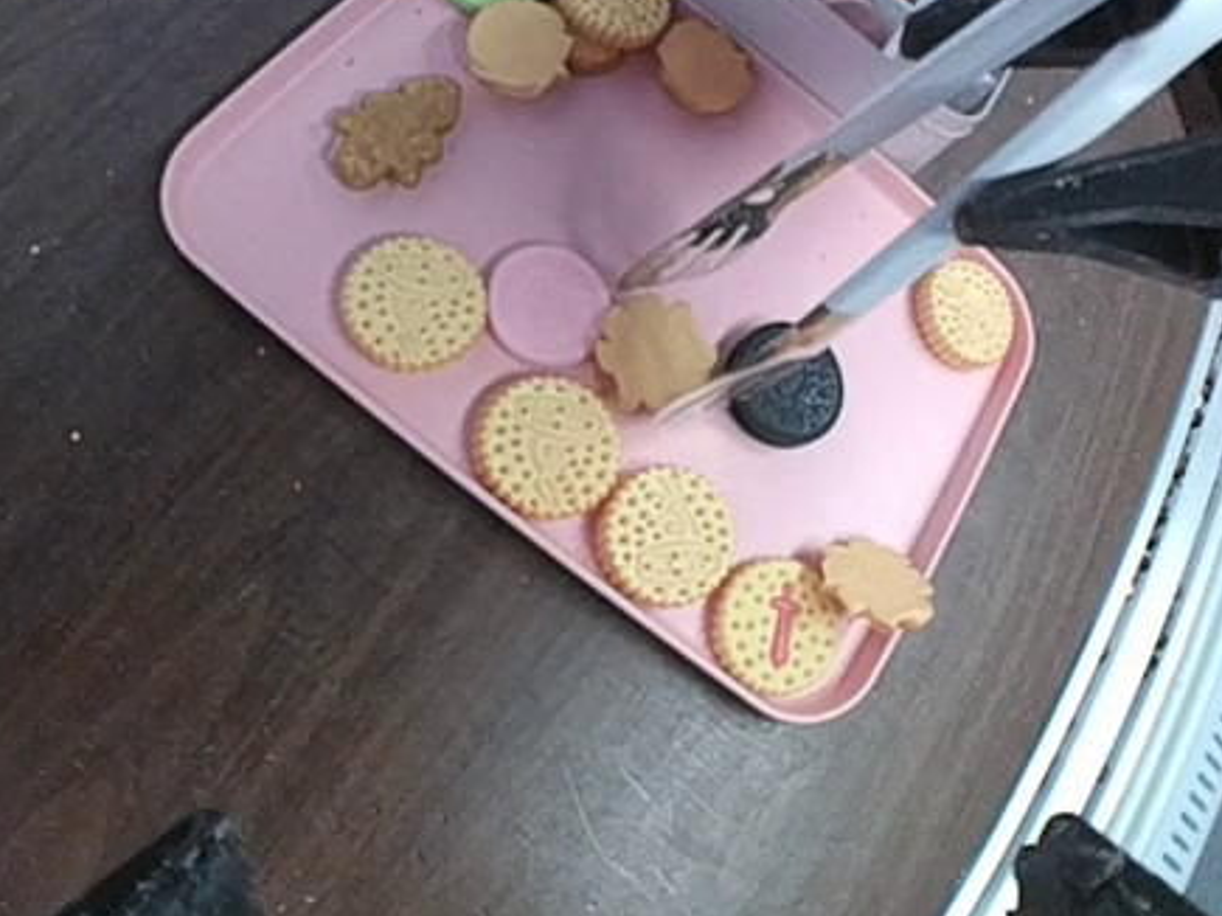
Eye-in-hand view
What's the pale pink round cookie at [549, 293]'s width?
~4.2 cm.
